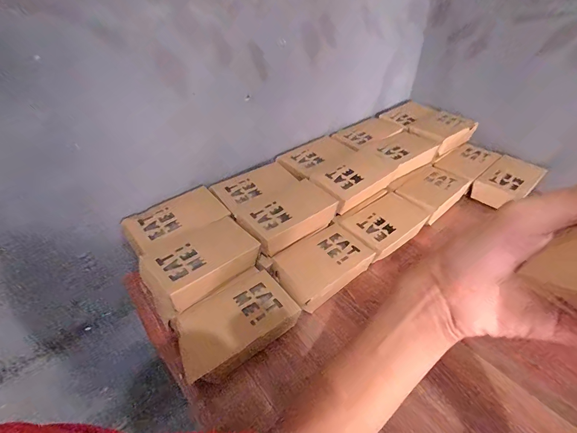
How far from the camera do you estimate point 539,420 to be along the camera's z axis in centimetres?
37.3

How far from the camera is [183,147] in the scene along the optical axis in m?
0.609

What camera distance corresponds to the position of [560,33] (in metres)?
0.609

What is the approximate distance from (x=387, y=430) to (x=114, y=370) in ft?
1.639

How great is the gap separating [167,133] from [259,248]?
275mm

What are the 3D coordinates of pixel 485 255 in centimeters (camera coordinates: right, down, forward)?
(11.1, 2.2, 18.0)

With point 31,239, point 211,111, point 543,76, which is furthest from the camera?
point 543,76

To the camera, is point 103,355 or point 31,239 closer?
point 31,239

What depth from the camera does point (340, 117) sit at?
783 millimetres

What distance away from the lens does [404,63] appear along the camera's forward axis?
761 mm

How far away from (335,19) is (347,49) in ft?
0.247

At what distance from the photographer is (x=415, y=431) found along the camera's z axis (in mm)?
372

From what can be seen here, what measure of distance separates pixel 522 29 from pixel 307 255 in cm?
63.6

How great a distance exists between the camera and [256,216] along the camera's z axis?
50.5 cm

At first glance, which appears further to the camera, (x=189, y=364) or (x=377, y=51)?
(x=377, y=51)

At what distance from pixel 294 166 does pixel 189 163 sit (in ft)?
0.706

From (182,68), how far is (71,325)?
1.537ft

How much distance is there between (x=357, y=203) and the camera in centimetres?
58.9

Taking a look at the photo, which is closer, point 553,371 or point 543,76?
point 553,371

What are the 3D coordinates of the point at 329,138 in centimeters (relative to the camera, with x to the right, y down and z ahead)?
(9.0, -17.1, 70.2)

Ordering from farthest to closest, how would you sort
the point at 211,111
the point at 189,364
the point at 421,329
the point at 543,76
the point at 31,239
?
the point at 543,76 → the point at 211,111 → the point at 31,239 → the point at 189,364 → the point at 421,329

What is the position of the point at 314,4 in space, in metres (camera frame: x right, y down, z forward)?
(0.044, -0.365, 0.547)

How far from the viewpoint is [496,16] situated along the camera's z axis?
657 mm
